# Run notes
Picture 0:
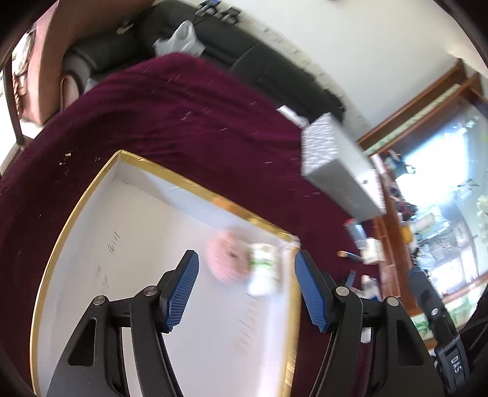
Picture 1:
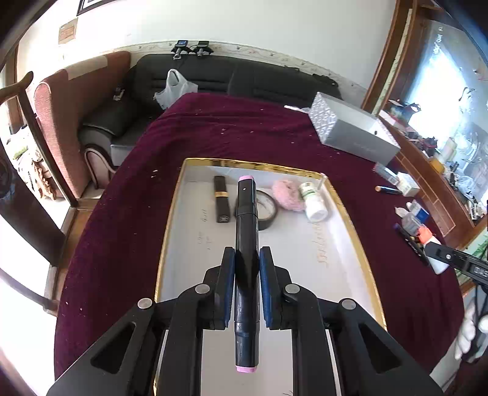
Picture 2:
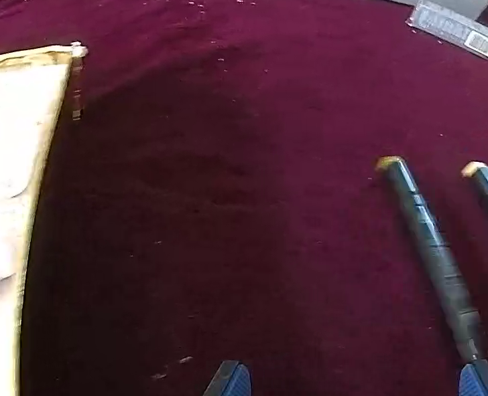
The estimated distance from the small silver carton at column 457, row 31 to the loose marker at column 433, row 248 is 28 cm.
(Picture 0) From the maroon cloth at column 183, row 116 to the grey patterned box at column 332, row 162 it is 30 cm.
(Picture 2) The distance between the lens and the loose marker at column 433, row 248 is 18 cm.
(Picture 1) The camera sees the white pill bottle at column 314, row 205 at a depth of 26 cm.
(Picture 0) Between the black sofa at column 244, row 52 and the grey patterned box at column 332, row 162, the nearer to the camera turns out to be the grey patterned box.
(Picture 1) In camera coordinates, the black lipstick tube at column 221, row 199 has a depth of 24 cm.
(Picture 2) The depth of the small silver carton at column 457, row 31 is 34 cm.
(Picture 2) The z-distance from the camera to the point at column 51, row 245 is 17 cm.
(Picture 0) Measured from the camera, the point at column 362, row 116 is 135 cm away.
